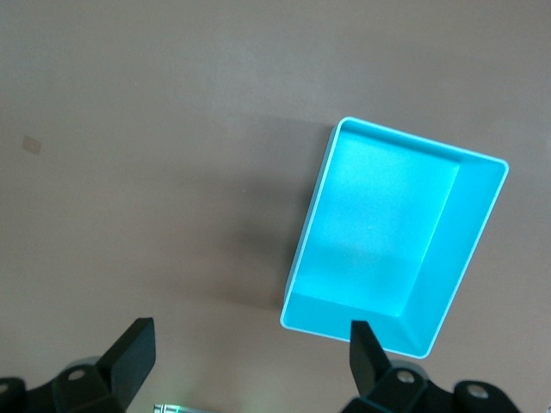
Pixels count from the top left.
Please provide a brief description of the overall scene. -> An empty, bright blue open container rests on a plain greyish surface, casting a soft shadow to its left. Two black gripper parts extend into view along the lower edge, and a small portion of a pale teal object is visible between them.
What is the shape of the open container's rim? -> Rectangular with rounded corners
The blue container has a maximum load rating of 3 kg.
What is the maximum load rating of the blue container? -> The maximum load rating of the blue container is 3 kg.
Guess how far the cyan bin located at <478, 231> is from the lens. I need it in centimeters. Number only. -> 46.3
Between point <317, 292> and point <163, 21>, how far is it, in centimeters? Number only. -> 50.5
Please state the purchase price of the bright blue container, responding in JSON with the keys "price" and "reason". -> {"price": null, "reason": "The purchase price cannot be determined from the photo."}
